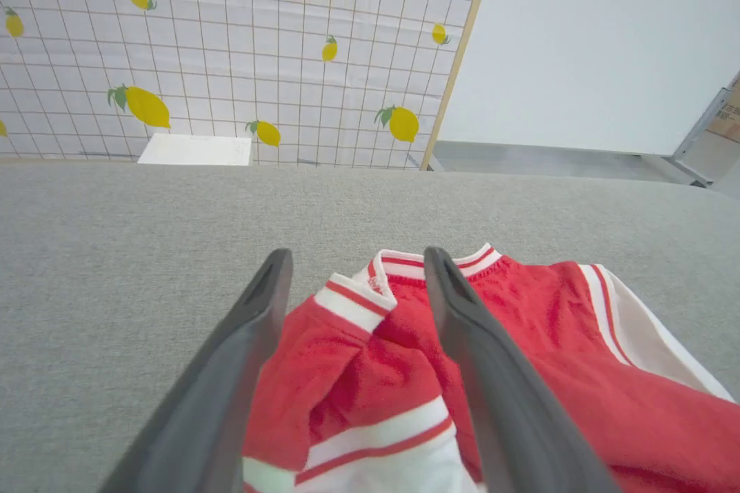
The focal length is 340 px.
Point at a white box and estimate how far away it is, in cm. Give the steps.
Position in the image: (194, 149)
Opposite edges: (144, 148), (251, 151)
Apparent span = √((251 − 144)² + (151 − 148)²) = 107 px
Physical span ≈ 22.8 cm
Depth = focal length × physical span / apparent span = 340 × 22.8 / 107 = 72.4 cm
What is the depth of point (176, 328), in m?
0.181
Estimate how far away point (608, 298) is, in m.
0.214
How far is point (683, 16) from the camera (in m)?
0.926
